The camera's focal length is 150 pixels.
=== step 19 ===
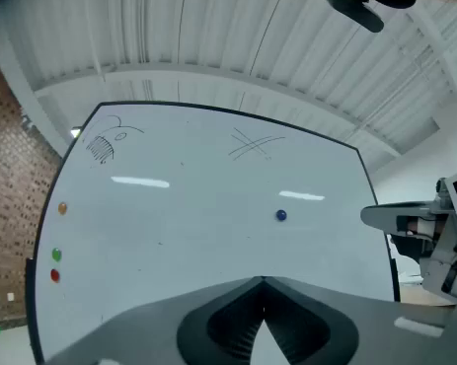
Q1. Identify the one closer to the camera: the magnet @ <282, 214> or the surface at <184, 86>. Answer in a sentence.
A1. Comparing the magnet @ <282, 214> and the surface at <184, 86>, the smaller distance from the camera belongs to the magnet @ <282, 214>.

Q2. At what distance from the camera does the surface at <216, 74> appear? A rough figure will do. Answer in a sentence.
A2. In camera coordinates, the surface at <216, 74> has a depth of 5 feet.

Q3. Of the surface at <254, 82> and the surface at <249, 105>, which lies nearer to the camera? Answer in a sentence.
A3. Measured from the camera, the closer of the surface at <254, 82> and the surface at <249, 105> is the surface at <254, 82>.

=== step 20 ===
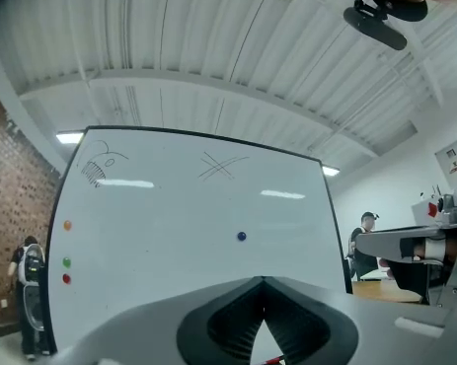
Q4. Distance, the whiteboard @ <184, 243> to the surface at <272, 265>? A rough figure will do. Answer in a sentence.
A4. The segment joining the whiteboard @ <184, 243> and the surface at <272, 265> has a length of 1 foot.

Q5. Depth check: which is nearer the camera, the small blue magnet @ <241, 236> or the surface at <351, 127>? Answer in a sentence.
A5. In the depth comparison of the small blue magnet @ <241, 236> and the surface at <351, 127>, the closer one is the small blue magnet @ <241, 236>.

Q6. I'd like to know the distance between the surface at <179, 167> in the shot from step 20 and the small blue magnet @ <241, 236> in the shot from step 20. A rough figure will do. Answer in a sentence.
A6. The direct distance between the surface at <179, 167> in the shot from step 20 and the small blue magnet @ <241, 236> in the shot from step 20 works out to 1 foot.

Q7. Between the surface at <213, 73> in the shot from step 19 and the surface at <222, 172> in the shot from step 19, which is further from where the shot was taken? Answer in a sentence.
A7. For the surface at <222, 172> in the shot from step 19 versus the surface at <213, 73> in the shot from step 19, the deeper object is the surface at <213, 73> in the shot from step 19.

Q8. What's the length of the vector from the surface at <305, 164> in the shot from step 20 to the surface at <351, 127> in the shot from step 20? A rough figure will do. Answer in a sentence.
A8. The direct distance between the surface at <305, 164> in the shot from step 20 and the surface at <351, 127> in the shot from step 20 works out to 7 feet.

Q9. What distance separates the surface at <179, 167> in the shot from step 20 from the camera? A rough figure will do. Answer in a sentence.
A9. From where the picture was taken, the surface at <179, 167> in the shot from step 20 is about 2 feet away.

